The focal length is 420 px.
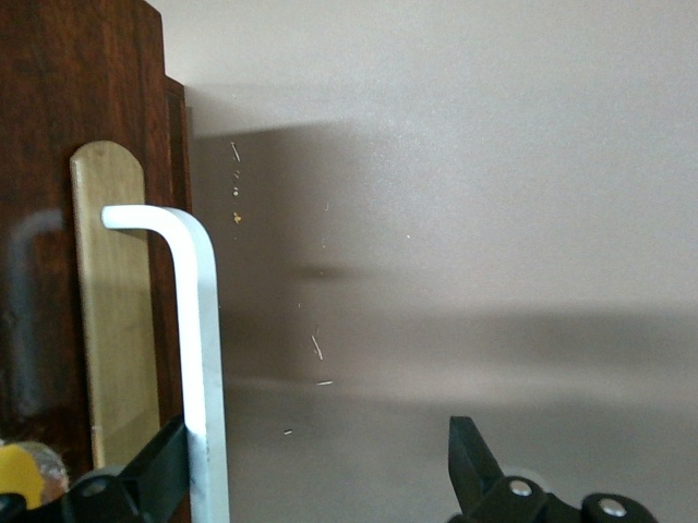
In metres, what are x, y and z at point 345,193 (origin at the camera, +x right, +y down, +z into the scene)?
(-0.005, -0.046, 0.268)

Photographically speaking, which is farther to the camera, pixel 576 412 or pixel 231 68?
pixel 231 68

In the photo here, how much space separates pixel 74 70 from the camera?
0.142 metres

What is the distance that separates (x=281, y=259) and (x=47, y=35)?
172 mm

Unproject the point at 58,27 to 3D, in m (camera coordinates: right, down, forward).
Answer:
(-0.097, -0.078, 0.138)

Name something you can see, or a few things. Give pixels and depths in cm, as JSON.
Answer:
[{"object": "handle", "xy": [202, 361], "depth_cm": 13.2}]

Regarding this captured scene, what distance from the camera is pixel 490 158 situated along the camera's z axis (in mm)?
244

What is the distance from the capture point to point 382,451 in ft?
0.913

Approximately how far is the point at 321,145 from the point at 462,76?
0.094m

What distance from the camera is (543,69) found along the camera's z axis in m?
0.232

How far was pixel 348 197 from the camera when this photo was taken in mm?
268

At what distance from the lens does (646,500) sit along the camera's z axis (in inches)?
9.43

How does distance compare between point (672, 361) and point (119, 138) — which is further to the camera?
point (672, 361)

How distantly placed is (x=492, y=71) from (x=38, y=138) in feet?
0.722

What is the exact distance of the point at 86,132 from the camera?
0.145m

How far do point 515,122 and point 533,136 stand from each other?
0.52 inches

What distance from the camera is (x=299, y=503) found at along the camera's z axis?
0.298m

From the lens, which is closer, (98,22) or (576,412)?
(98,22)
